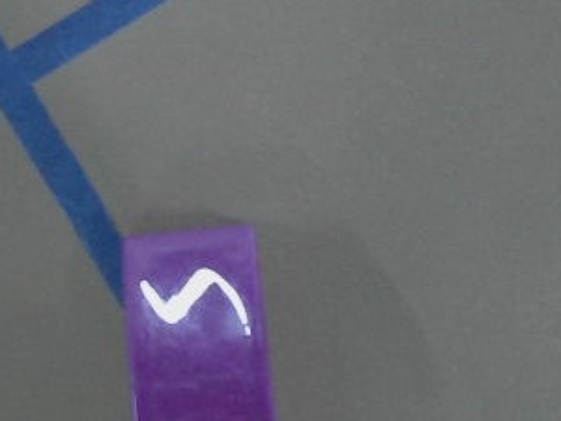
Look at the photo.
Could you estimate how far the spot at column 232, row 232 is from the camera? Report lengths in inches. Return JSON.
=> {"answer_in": 7.7}
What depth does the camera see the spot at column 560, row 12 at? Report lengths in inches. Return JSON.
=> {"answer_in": 8.8}
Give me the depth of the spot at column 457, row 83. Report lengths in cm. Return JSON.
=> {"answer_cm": 22.1}
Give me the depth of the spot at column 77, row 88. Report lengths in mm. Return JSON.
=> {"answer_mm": 213}
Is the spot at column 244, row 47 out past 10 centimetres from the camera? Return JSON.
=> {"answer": true}
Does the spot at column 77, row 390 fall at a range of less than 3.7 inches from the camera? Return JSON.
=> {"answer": false}
